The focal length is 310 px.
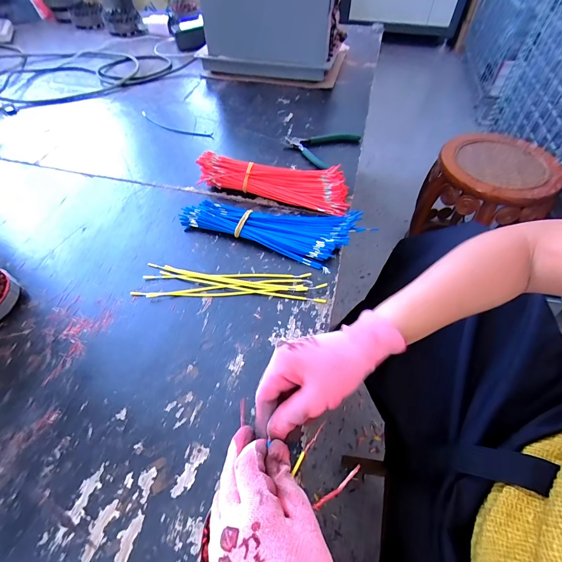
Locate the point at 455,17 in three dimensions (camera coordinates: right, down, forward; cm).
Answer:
(106.3, -160.3, 189.6)

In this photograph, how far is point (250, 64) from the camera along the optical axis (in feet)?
2.491

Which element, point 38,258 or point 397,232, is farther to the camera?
point 397,232

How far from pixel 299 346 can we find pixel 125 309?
25.4 cm

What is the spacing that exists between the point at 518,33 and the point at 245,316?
1.788 metres

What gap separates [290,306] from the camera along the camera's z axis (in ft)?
1.315

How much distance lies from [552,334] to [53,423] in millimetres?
587

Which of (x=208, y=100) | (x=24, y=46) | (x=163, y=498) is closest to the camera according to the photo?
(x=163, y=498)

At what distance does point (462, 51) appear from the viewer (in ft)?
6.429

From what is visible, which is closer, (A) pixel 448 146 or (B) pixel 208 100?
(B) pixel 208 100

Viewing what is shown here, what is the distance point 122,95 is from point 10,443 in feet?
2.496

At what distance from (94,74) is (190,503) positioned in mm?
1009

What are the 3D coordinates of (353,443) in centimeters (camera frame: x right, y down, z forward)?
(19.0, 42.7, 81.7)

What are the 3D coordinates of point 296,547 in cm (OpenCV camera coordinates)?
(1.0, 16.7, 19.6)

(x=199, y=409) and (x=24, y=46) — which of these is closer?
(x=199, y=409)

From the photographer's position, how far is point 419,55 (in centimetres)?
187.1

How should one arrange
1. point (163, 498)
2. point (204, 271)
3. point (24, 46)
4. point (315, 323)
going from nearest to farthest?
point (163, 498), point (315, 323), point (204, 271), point (24, 46)

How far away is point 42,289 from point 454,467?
0.570 metres

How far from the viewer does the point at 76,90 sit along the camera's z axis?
787mm

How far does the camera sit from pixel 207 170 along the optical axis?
1.689ft

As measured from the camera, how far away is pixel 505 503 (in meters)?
0.307

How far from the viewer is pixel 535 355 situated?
0.372 m

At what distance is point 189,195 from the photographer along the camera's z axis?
529mm
